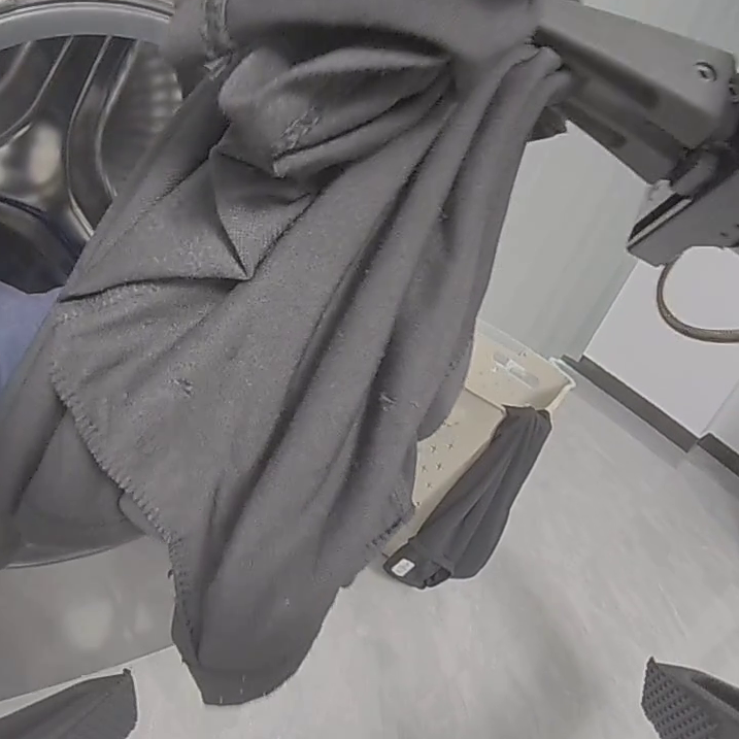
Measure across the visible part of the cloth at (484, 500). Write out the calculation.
Real size ~ 33.6 cm
Endpoints: (419, 587), (549, 416)
Size in pixels = sqrt((549 - 419)**2 + (587 - 416)**2) = 215 px
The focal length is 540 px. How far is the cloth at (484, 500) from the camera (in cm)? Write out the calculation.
Depth = focal length * real size / size in pixels = 540 * 33.6 / 215 = 84.4 cm
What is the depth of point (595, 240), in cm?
191.8
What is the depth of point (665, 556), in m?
1.372
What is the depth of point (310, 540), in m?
0.153
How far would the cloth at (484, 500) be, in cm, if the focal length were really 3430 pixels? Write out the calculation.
Depth = focal length * real size / size in pixels = 3430 * 33.6 / 215 = 536.0 cm
